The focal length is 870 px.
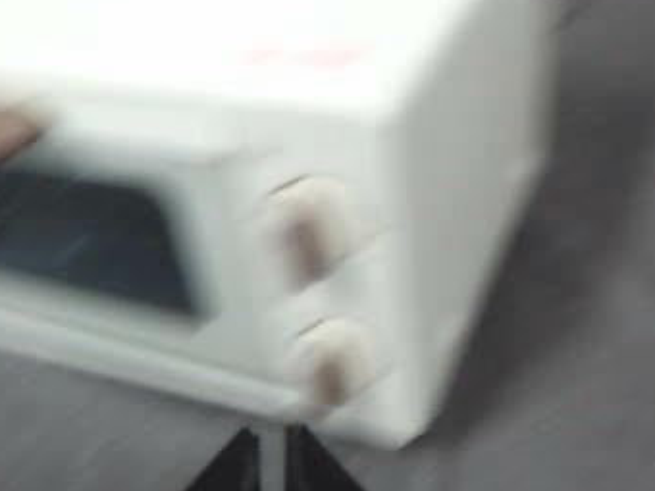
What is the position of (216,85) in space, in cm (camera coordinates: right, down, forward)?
(-3.9, -5.7, 30.4)

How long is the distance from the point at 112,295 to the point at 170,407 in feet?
0.25

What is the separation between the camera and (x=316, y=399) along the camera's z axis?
1.175 feet

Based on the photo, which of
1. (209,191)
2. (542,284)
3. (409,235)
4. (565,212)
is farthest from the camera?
(565,212)

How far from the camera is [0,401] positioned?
48.4 cm

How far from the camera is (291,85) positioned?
29.5 centimetres

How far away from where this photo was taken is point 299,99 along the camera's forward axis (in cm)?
28.8

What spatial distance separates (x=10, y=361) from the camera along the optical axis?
0.51 meters

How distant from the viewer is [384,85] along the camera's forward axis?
0.28 meters

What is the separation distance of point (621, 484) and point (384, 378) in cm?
12.1

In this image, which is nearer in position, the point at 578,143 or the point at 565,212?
the point at 565,212

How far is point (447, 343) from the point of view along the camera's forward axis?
0.40 meters

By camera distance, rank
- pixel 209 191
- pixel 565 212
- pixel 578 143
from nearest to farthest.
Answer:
pixel 209 191
pixel 565 212
pixel 578 143

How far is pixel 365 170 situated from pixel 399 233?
3.0 cm

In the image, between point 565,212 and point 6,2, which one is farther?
point 565,212

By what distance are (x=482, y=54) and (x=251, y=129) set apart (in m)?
0.11

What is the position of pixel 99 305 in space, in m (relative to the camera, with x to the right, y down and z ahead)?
(-0.118, 0.031, 0.441)

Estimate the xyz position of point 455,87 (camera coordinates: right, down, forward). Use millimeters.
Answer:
(47, -59, 327)

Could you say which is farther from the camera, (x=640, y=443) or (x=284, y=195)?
(x=640, y=443)

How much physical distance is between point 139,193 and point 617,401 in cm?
24.8

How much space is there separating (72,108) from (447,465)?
23.6 cm

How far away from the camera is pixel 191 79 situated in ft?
1.01

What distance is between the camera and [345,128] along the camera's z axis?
28.3 centimetres
